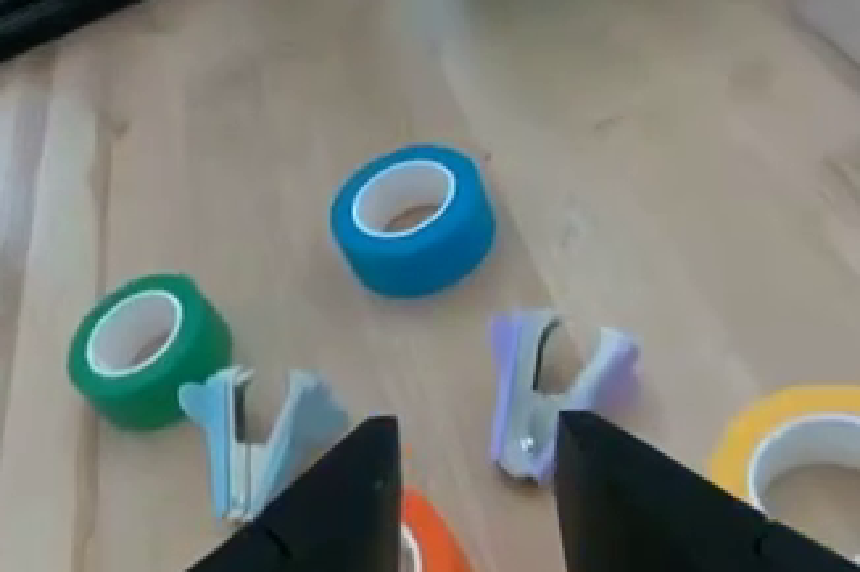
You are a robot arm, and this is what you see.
Reading the image from its top edge downward, does the purple staple remover @ (605, 386) come before the blue roll @ (418, 254)?
Answer: No
What sign is the yellow tape roll @ (840, 425)'s horizontal offset from centre if rightward counts as positive, positive or negative?
Answer: Positive
If the gripper closed right now aiming at the purple staple remover @ (605, 386), on which side of the purple staple remover @ (605, 386), from the camera's view, would the gripper close, right or left?
Answer: Left
Passing an item from the spot of the blue roll @ (418, 254) to the spot of the yellow tape roll @ (840, 425), which image direction does it move: right or left?
Answer: Right
Suppose the picture is mirrored top-to-bottom. Is the purple staple remover @ (605, 386) then to the left or right of the blue roll @ (418, 254)?
Answer: Right
